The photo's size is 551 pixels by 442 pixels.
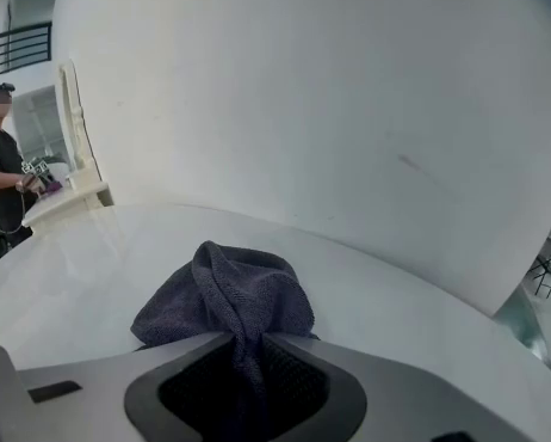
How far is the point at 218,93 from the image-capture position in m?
0.210

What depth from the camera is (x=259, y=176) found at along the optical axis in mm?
232

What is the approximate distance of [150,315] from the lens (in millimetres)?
104

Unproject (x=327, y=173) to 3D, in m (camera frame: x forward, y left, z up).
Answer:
(0.190, -0.055, 0.050)

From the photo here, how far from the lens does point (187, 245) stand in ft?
0.676

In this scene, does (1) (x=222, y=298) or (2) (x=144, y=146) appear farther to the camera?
(2) (x=144, y=146)

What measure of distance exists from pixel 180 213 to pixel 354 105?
295 millimetres

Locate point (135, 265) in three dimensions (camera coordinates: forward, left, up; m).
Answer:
(0.170, 0.165, -0.050)

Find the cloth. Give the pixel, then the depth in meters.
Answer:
[226, 283], 0.114 meters

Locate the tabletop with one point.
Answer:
(429, 314)

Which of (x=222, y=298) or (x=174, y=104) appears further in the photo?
(x=174, y=104)

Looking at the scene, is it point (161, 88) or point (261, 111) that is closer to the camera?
point (261, 111)

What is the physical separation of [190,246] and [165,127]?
0.810 ft

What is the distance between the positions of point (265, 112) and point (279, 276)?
0.585 feet

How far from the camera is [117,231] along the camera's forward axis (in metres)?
0.245

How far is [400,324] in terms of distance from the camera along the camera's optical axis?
0.383 ft

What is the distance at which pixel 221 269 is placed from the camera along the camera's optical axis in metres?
0.123

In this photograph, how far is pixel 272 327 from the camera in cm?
10.1

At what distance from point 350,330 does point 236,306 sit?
0.085 metres
